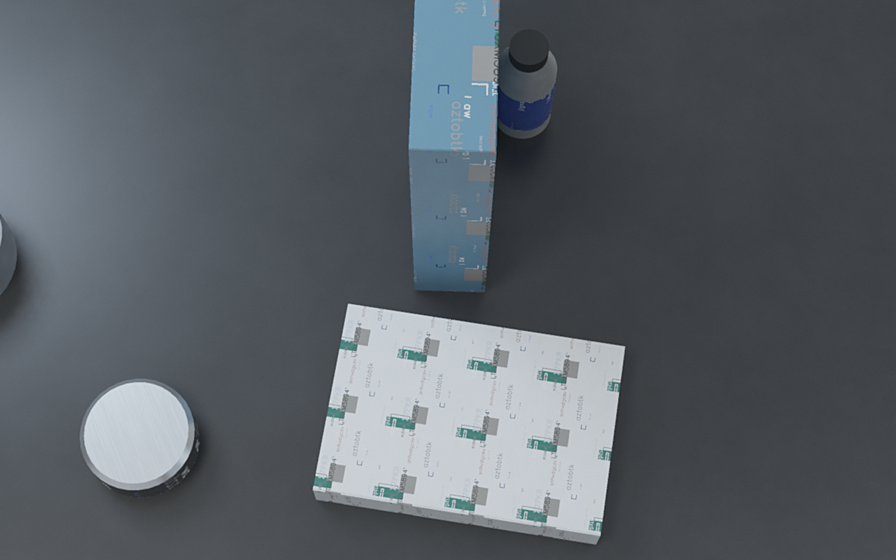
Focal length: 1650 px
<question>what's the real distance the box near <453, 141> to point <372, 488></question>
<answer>30 cm</answer>
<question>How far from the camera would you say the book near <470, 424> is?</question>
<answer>123 cm</answer>
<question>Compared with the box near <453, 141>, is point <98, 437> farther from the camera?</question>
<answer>yes</answer>
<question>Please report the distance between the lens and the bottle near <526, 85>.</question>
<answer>126 cm</answer>
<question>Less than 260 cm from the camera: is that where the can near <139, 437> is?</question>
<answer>yes</answer>
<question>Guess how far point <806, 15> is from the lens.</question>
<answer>138 cm</answer>
